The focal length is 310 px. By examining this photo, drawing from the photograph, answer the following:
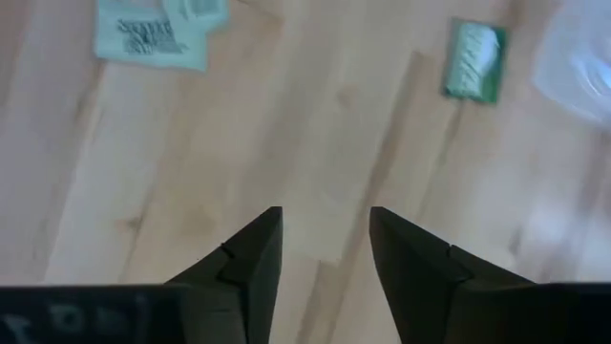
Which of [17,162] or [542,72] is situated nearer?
[17,162]

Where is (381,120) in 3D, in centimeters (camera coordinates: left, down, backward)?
(-5.3, -3.5, -20.9)

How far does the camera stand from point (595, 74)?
8.90 inches

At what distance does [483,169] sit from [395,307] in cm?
17.5

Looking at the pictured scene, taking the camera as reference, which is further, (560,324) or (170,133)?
(170,133)

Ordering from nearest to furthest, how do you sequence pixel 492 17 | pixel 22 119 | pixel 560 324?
pixel 560 324 → pixel 22 119 → pixel 492 17

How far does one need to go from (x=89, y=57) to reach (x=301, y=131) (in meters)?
0.134

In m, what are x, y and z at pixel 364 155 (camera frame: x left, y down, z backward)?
(-0.042, -0.012, -0.210)

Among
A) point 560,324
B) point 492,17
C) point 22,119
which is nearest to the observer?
point 560,324

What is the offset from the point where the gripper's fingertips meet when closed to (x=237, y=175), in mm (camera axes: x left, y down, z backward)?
(52, -17, -91)

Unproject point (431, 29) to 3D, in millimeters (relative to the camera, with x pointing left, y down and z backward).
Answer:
(-87, -96, -208)

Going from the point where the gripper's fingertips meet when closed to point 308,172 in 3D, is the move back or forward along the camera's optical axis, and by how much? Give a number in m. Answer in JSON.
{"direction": "forward", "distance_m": 0.097}

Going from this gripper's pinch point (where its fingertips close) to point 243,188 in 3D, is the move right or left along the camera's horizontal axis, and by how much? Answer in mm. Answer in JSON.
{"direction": "left", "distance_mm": 48}

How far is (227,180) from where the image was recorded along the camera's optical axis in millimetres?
200

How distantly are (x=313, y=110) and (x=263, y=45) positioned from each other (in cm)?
5.1

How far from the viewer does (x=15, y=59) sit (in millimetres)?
178

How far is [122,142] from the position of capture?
190 millimetres

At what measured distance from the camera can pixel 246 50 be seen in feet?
0.636

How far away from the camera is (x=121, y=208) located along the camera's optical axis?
0.193 metres

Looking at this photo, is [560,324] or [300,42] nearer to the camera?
[560,324]

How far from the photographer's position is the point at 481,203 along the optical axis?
0.225m

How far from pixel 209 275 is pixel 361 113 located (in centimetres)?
16.8

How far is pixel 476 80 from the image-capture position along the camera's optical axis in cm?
21.5

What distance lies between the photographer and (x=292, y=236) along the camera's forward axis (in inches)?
8.22

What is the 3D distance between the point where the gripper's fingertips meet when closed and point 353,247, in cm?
11.4

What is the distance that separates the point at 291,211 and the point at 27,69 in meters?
0.177

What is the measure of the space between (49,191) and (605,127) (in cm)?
38.7
